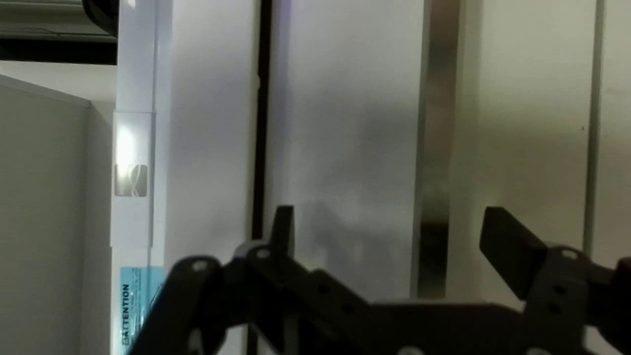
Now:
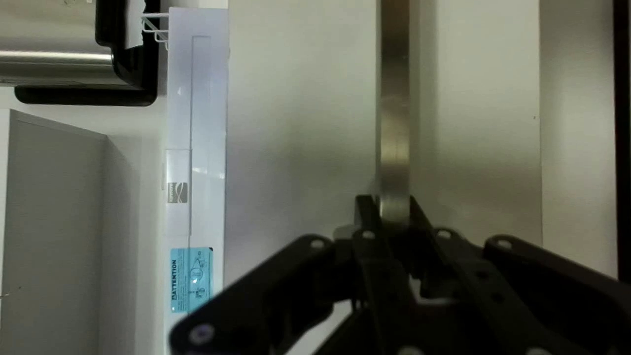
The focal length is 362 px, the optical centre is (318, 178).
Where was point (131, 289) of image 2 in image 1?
hidden
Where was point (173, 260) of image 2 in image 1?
[125, 285]
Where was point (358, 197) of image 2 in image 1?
moved
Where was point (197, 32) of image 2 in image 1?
out of view
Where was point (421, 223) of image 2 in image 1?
on the gripper
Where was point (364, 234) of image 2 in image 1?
on the gripper
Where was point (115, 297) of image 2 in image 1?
[99, 296]
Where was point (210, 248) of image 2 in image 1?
hidden
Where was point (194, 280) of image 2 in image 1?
hidden
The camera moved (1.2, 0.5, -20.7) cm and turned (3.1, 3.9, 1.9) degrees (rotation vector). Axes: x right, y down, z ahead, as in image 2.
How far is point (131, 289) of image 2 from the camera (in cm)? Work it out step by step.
Same point in image 1: hidden, so can't triangulate
Depth by eye ≈ 95.4 cm
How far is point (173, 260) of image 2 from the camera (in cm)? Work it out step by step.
Same point in image 1: (125, 285)
Lens distortion: small
Corrected for the turn = (125, 285) rotated by (-3.1, -3.9, -1.9) degrees = (92, 319)
Disparity in x = 92 - 173 = -81 px
Pixels from centre = 92 - 318 = -226 px
Depth = (focal length * move right - pixels from centre * move ahead) / disparity = (362 * 1.2 - (-226) * (-20.7)) / (-81) = (434.4 - 4678.2) / (-81) = -4243.8 / (-81) = 52.4 cm
